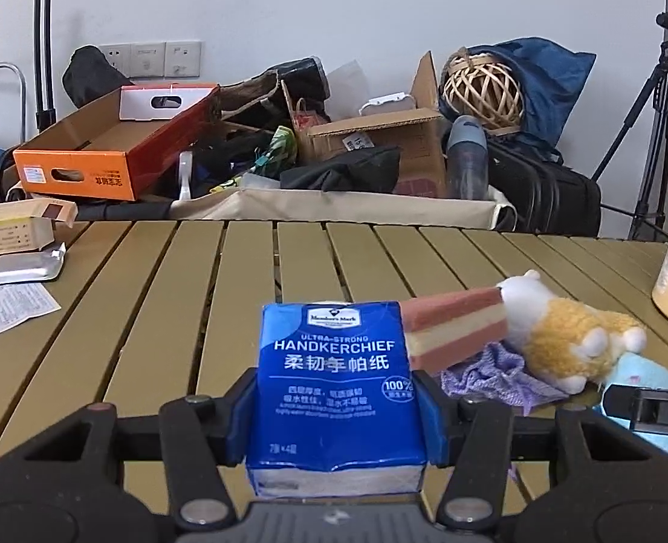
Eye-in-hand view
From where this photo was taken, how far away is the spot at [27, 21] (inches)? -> 31.9
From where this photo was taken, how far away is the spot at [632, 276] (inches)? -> 19.3
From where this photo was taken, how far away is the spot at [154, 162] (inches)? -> 23.6
